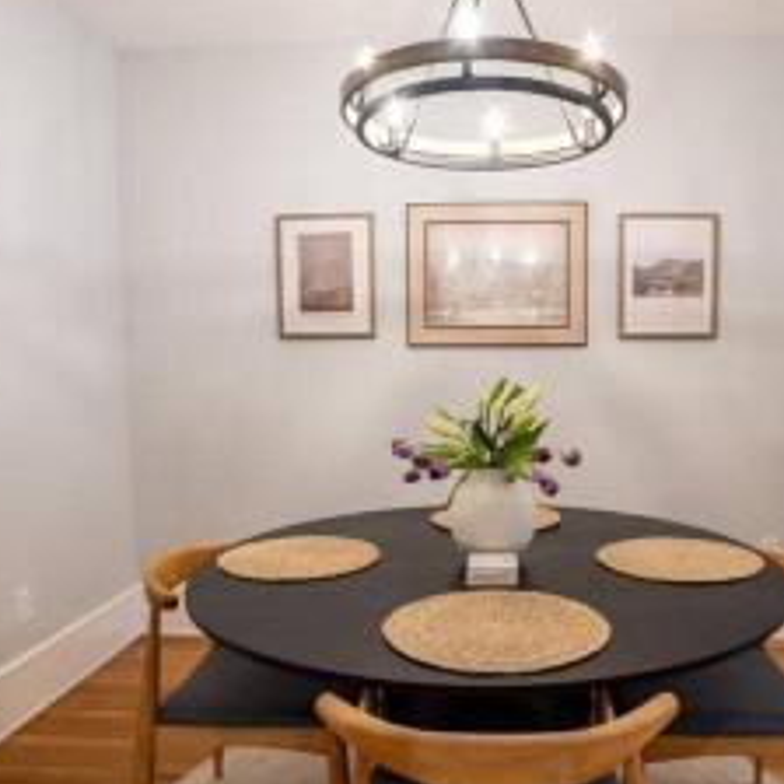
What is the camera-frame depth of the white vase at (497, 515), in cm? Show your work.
Opposite edges: (446, 511), (537, 510)
True size across the line of sight ≈ 20.0 cm
Apparent size = √((537 - 446)² + (511 - 510)²) = 91 px
Focal length ≈ 650 px
Depth = focal length × true size / apparent size = 650 × 20.0 / 91 = 142.9 cm
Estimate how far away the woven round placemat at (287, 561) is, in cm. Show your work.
Opposite edges: (215, 565), (379, 550)
True size across the line of sight ≈ 38.6 cm
Apparent size = √((379 - 215)² + (565 - 550)²) = 165 px
Depth = focal length × true size / apparent size = 650 × 38.6 / 165 = 152.1 cm
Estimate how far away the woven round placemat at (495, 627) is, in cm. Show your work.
Opposite edges: (381, 631), (611, 631)
True size across the line of sight ≈ 40.2 cm
Apparent size = 611 - 381 = 230 px
Depth = focal length × true size / apparent size = 650 × 40.2 / 230 = 113.6 cm
